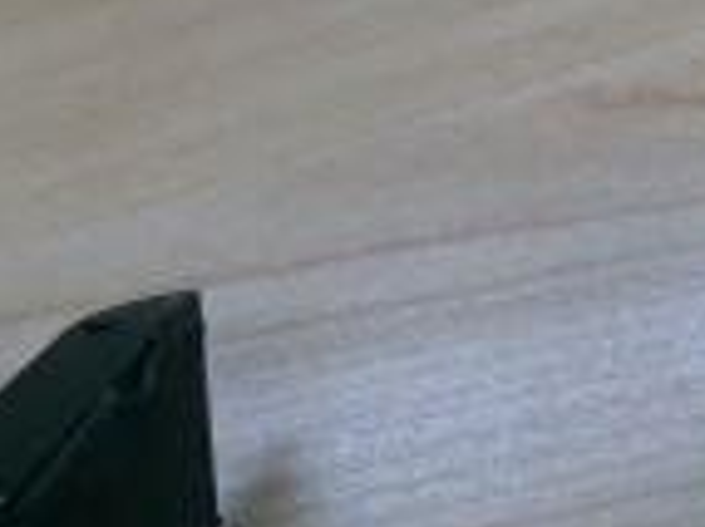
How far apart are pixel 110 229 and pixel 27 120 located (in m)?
0.020

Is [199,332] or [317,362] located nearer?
[199,332]

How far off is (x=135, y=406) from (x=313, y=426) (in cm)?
3.3

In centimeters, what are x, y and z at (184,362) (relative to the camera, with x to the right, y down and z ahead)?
(-1.3, 0.8, 8.9)

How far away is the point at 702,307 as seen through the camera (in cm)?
11.0

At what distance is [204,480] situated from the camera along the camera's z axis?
10.4cm

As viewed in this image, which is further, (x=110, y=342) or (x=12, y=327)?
(x=12, y=327)

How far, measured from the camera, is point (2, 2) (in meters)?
0.146

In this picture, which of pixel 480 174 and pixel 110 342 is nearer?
pixel 110 342

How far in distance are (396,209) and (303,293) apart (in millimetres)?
14

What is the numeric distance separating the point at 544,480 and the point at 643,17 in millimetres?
60

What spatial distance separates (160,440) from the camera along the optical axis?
0.276 feet

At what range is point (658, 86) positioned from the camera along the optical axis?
0.407ft

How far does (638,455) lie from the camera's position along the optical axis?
10.4cm

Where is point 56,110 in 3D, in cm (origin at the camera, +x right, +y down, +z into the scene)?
(-3.6, -1.9, 13.6)

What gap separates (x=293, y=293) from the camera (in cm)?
11.9

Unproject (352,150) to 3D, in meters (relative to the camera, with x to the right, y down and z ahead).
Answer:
(0.000, -0.013, 0.126)

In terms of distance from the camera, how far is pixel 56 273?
12.5cm

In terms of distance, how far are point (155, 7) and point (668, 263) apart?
7.3 cm

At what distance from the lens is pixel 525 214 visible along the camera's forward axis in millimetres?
119
